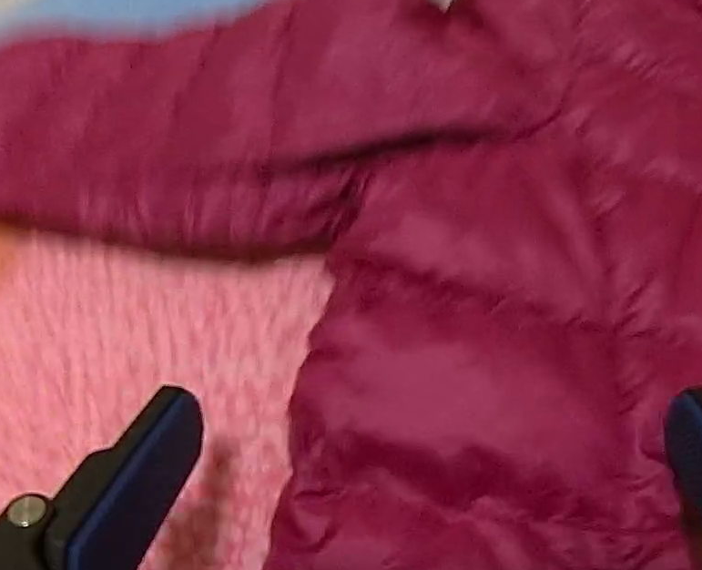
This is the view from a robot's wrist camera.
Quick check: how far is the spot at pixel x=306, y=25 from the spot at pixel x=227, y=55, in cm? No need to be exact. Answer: 4 cm
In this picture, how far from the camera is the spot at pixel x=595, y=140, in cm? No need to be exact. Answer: 16 cm
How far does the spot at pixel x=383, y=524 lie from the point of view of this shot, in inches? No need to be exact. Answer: 4 in
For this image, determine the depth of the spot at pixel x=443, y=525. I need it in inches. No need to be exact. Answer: 4 in
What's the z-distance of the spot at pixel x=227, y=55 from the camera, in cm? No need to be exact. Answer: 22 cm
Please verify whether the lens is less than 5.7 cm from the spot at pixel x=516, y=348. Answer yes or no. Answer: no
